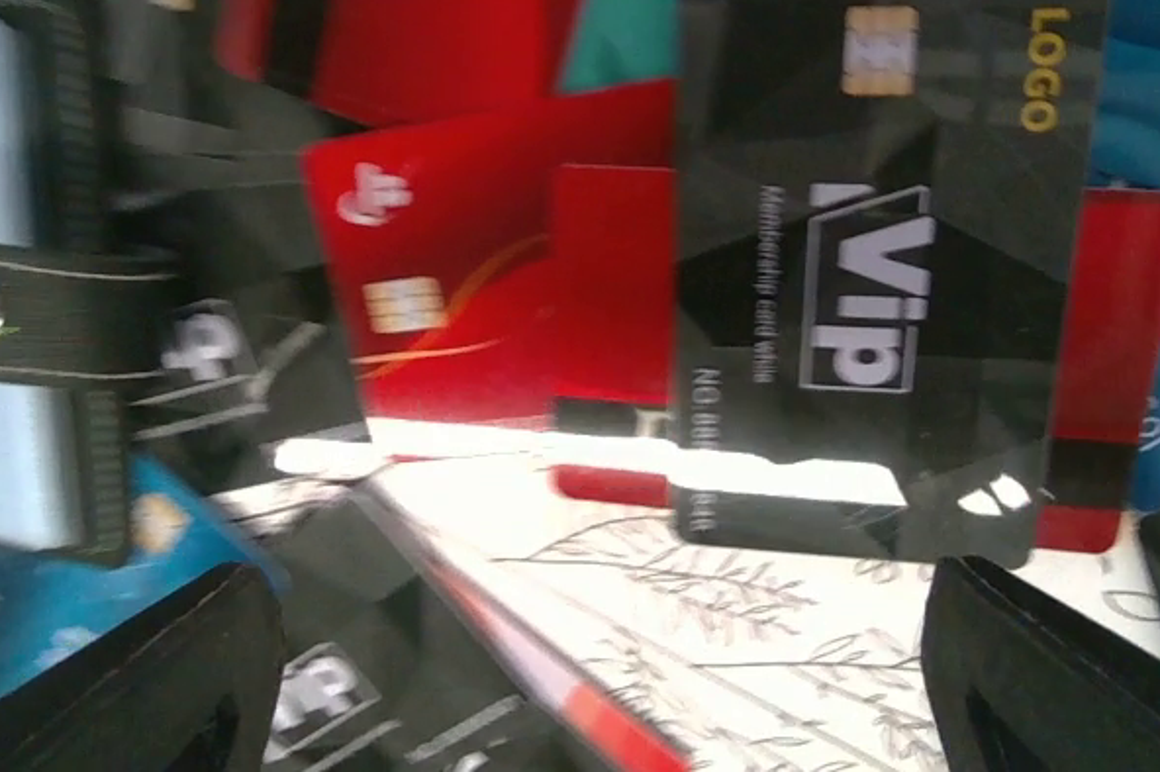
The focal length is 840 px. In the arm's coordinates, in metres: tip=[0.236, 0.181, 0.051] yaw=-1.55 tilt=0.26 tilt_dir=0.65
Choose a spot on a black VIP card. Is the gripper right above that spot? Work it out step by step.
Black VIP card: at (886, 263)
Going straight down, the gripper lands at: (652, 465)
Offset right in the picture ~ 0.034 m
Offset up in the picture ~ 0.033 m
Picture right, in the arm's axes = (cos(yaw), sin(yaw)) = (cos(-1.55), sin(-1.55)) = (0.021, -1.000)
Picture up, in the arm's axes = (-sin(yaw), cos(yaw)) = (1.000, 0.021)
Move = offset right * picture right + offset up * picture up = 0.034 * (0.021, -1.000) + 0.033 * (1.000, 0.021) = (0.034, -0.033) m
Target = tip + move = (0.236, 0.181) + (0.034, -0.033) = (0.270, 0.148) m
Distance to move = sqrt(0.034**2 + (-0.033)**2) = 0.047 m
Lined up (within 0.02 m)? 0.047 >= 0.02, so no
